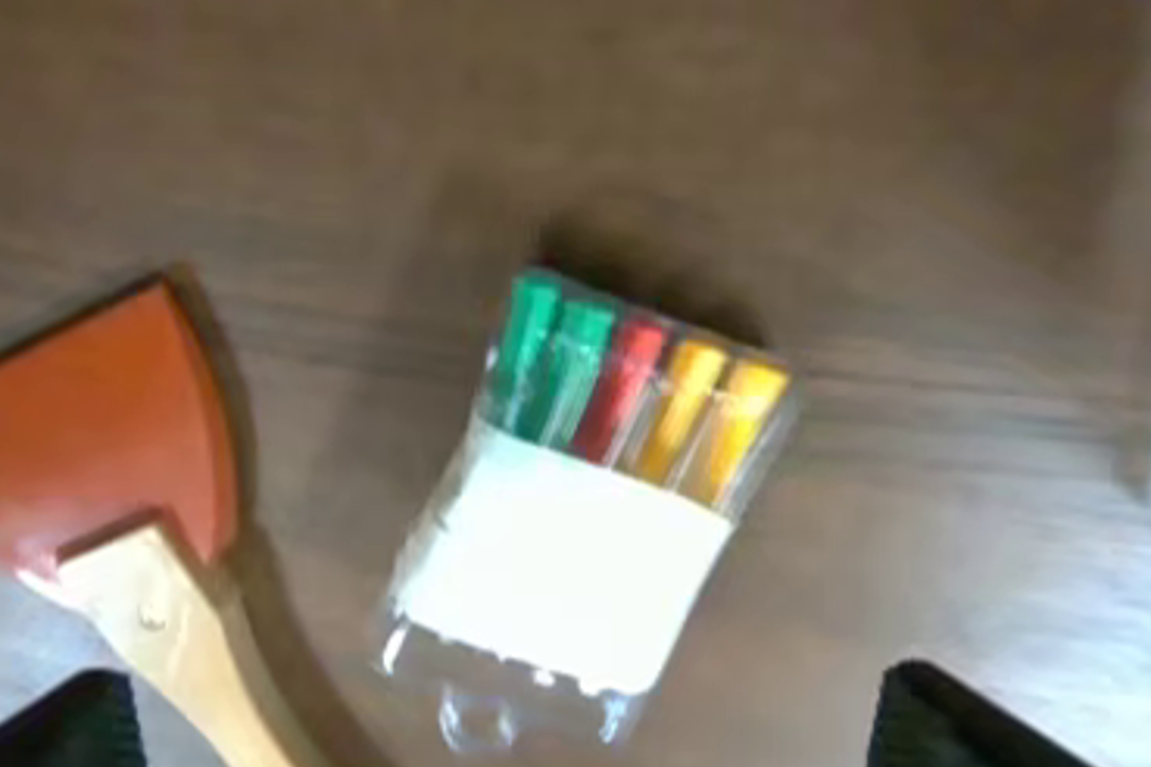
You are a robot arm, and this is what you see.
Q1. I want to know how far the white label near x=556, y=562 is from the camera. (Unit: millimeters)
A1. 233 millimeters

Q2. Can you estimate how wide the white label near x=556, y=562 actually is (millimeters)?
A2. 64 millimeters

